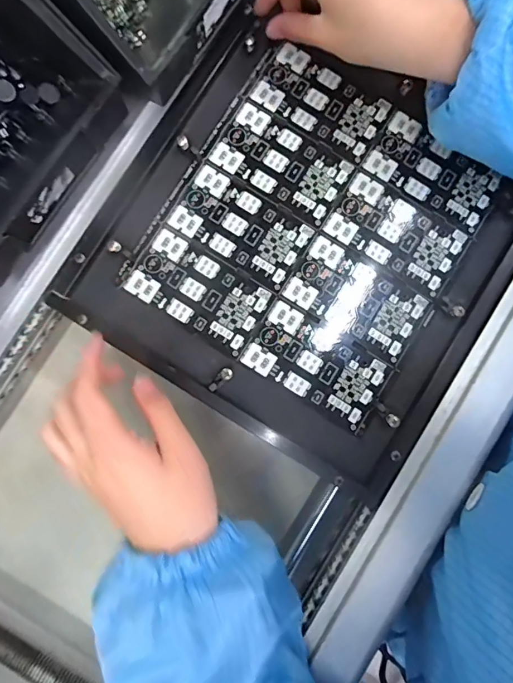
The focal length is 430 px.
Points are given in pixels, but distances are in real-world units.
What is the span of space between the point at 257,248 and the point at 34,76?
0.179m

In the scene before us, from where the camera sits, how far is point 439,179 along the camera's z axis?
12.28 inches

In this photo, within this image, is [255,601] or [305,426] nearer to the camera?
[255,601]

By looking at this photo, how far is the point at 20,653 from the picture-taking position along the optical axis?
0.391 metres

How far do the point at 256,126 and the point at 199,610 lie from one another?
0.313 metres

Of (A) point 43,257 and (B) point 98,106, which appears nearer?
(B) point 98,106

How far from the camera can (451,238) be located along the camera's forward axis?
0.310m

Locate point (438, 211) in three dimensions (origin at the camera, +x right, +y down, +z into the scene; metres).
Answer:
(0.136, -0.097, 0.312)

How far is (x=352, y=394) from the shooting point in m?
0.311

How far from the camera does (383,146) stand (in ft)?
1.028

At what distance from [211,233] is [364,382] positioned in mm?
155

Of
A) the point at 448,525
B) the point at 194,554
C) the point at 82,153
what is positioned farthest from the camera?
the point at 448,525

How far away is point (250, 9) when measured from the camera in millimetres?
306

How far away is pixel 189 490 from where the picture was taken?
0.815 feet

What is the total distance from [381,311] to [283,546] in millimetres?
240

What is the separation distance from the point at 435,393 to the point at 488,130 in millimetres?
174

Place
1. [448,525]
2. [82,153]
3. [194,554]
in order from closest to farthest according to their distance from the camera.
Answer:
[194,554]
[82,153]
[448,525]

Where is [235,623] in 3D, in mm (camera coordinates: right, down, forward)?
(-11, 149, 238)

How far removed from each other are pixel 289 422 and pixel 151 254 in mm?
157

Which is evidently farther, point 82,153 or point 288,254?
point 288,254

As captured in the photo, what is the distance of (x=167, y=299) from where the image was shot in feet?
1.035

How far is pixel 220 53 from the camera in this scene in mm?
314

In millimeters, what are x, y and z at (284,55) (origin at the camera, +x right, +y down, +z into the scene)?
(21, -218, 317)
